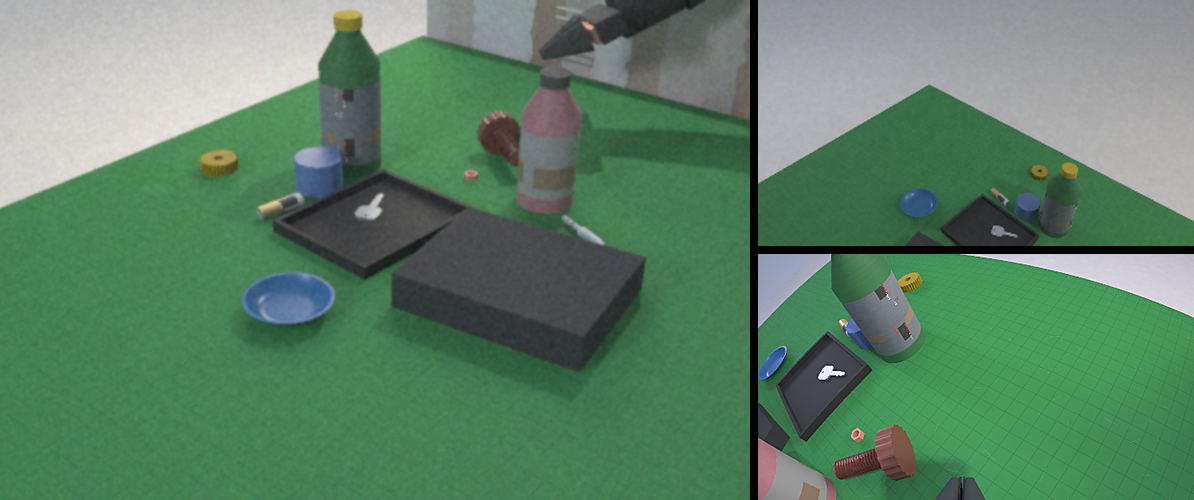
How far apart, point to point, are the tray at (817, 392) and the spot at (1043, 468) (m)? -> 0.311 metres.
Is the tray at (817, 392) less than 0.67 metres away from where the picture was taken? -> Yes.
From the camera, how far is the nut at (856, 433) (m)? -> 0.282 metres.
